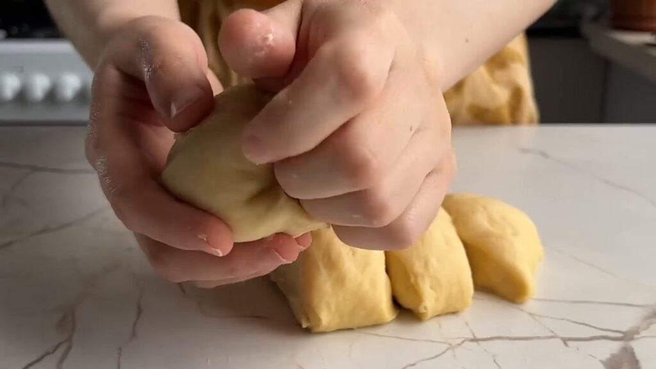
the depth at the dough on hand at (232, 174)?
42.0 cm, roughly.
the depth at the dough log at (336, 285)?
50.7 cm, roughly.
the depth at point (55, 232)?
59.8 cm, roughly.
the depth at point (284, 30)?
38.8 cm, roughly.
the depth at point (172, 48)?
43.2 cm, roughly.
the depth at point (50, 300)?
52.9 cm, roughly.
